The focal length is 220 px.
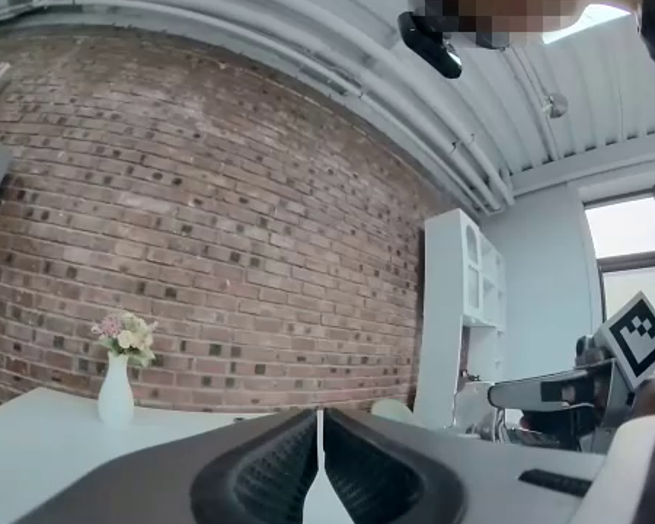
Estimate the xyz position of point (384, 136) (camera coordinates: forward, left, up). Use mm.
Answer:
(1682, -455, 1018)

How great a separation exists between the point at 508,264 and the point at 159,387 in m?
2.95

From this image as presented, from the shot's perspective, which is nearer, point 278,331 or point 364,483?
point 364,483

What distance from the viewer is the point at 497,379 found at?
58.61 inches

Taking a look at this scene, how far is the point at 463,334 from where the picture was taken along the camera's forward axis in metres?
1.69

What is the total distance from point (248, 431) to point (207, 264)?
81.9 cm

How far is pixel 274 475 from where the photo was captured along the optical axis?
0.05 meters

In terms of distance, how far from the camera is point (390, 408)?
98.4 centimetres

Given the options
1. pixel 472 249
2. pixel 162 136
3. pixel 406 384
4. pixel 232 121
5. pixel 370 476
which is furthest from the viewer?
pixel 472 249

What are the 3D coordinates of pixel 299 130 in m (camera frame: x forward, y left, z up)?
(1.178, 0.152, 0.743)

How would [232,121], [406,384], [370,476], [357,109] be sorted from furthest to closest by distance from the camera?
[357,109]
[406,384]
[232,121]
[370,476]

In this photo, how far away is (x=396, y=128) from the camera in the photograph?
1.64 m

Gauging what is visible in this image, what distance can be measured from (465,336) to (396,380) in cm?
94.3

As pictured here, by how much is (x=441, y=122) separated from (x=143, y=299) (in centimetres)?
217.9

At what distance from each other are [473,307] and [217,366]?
144.7 centimetres

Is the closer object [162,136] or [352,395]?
[162,136]

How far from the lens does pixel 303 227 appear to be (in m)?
1.04

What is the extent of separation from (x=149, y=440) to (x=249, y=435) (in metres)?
0.65

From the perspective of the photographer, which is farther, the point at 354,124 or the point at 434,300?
the point at 354,124

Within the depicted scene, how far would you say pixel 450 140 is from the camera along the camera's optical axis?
1676mm

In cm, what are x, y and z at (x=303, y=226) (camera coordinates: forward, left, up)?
(104.7, 11.2, 17.0)

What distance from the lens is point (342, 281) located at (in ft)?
3.64

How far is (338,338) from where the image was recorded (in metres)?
1.02
